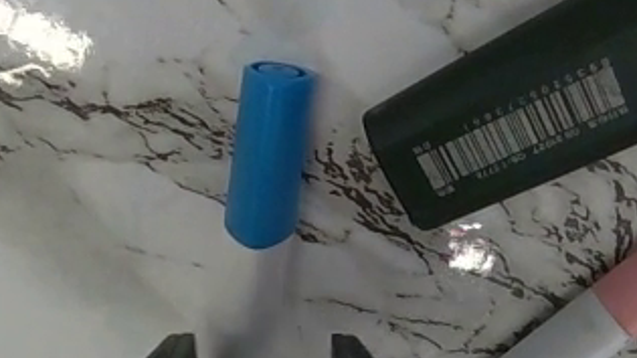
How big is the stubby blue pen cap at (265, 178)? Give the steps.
Real size ≈ 3.2 cm
Opposite edges: (257, 248), (280, 64)
Apparent size = √((280 − 257)² + (248 − 64)²) = 185 px
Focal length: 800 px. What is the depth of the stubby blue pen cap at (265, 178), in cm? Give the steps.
Depth = focal length × real size / apparent size = 800 × 3.2 / 185 = 13.8 cm
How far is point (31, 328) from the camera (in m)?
0.164
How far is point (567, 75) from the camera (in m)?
0.120
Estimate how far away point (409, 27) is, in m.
0.132
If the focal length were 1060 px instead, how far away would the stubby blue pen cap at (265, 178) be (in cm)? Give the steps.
Depth = focal length × real size / apparent size = 1060 × 3.2 / 185 = 18.3 cm
